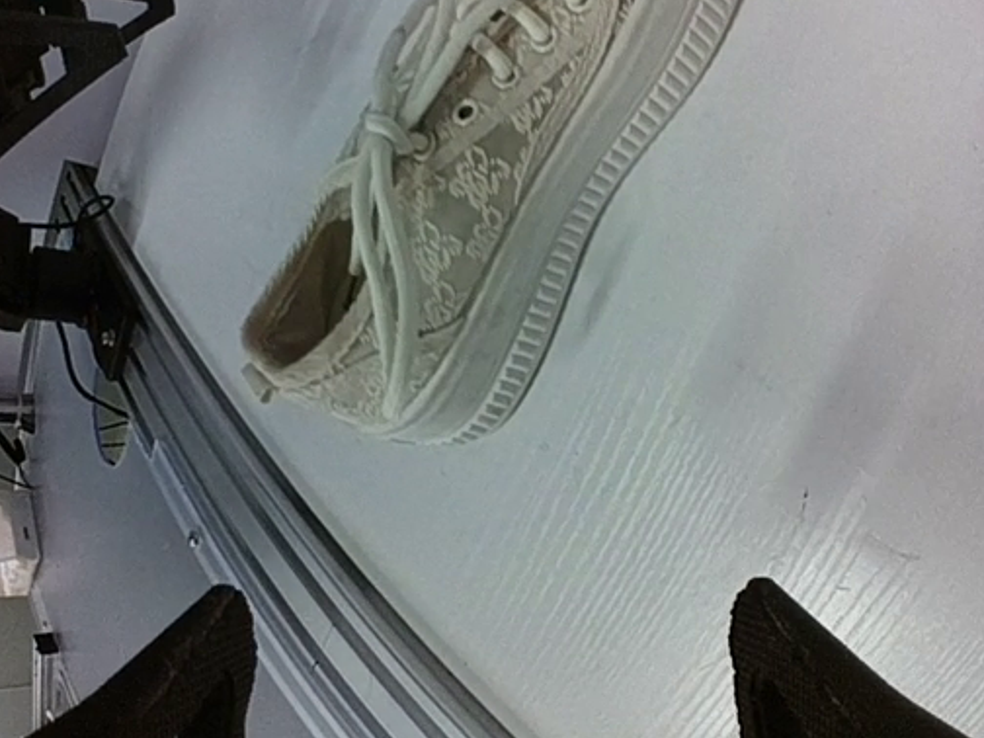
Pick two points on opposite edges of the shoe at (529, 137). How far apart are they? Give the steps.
Real size: about 9.1 cm
Endpoints: (381, 55), (615, 186)
Size in pixels = sqrt((615 - 381)^2 + (186 - 55)^2) = 268 px
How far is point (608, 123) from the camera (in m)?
0.199
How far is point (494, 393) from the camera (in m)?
0.230
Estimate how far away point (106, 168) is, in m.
0.611
